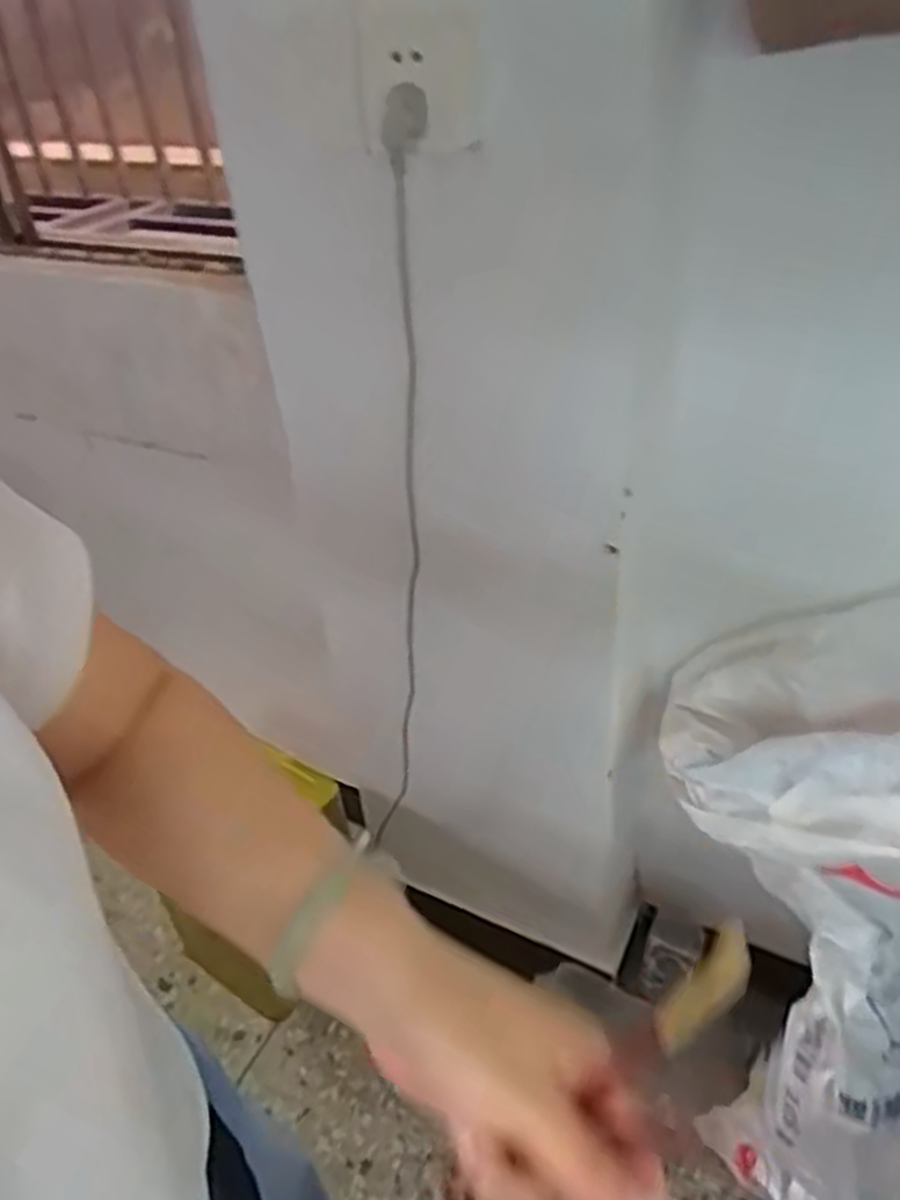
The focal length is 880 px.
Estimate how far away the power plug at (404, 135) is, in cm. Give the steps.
Opposite edges: (410, 82), (395, 176)
Real span ≈ 7.1 cm
Apparent span = √((410 - 395)² + (176 - 82)²) = 95 px
Distance from the camera = focal length × real span / apparent span = 880 × 7.1 / 95 = 65.8 cm
